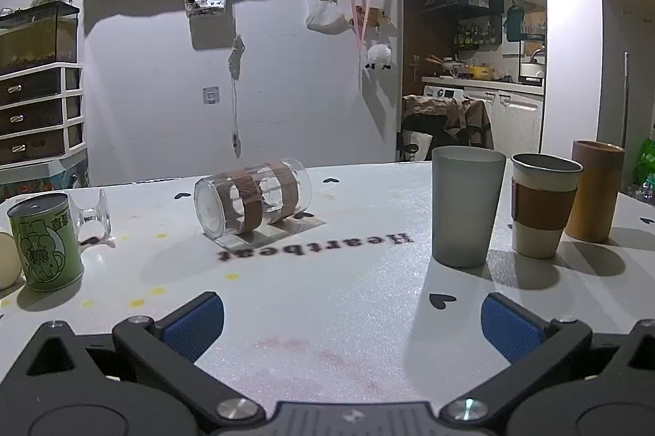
Query: To line the cup up horizontally with the tall brown cylinder near 589,220 in the image, which way should it slide, left or right?
Result: right
Query: To tow the cup toward the nearer side edge of the picture, do you pull it right?
Result: yes
